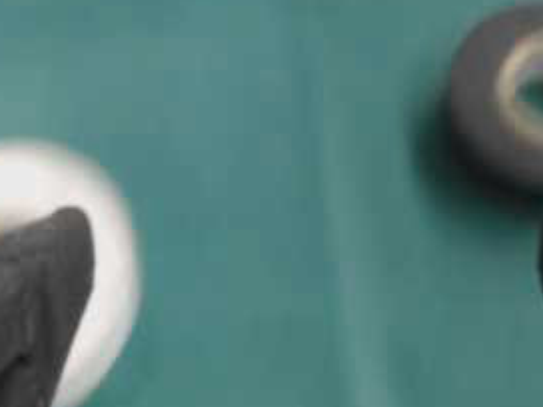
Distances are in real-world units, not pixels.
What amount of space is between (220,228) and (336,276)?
3.8cm

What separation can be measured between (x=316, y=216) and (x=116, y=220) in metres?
0.061

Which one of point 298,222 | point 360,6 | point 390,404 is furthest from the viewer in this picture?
point 360,6

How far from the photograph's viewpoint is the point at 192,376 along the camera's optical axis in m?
0.357

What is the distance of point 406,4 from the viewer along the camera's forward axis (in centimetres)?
42.1

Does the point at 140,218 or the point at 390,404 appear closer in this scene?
the point at 390,404

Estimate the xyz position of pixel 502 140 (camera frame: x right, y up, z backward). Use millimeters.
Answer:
(68, 19, -374)

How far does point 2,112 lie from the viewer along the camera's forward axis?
0.402m

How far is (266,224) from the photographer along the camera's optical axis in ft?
1.248

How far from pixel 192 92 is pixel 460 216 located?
94 millimetres

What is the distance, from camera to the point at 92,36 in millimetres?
416

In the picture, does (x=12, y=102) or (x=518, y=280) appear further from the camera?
(x=12, y=102)

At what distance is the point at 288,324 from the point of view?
364 mm

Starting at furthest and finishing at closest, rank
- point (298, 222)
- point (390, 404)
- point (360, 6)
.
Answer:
point (360, 6) → point (298, 222) → point (390, 404)

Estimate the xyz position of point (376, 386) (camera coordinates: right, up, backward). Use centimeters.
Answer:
(2.9, -5.1, -35.4)

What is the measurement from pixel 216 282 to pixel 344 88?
0.258 feet

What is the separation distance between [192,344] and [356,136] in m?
0.085

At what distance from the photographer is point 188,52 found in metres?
0.412

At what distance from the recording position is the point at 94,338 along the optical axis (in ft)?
1.127

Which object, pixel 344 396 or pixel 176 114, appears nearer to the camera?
pixel 344 396

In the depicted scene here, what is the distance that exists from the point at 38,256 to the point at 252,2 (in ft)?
0.943

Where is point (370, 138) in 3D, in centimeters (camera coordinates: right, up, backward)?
(3.1, 2.0, -39.5)

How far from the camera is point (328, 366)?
0.357 meters
